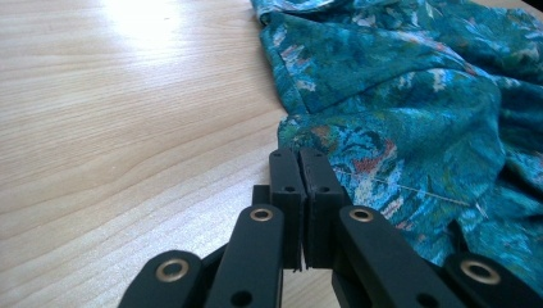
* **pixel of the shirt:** (409, 96)
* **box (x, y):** Not in the image
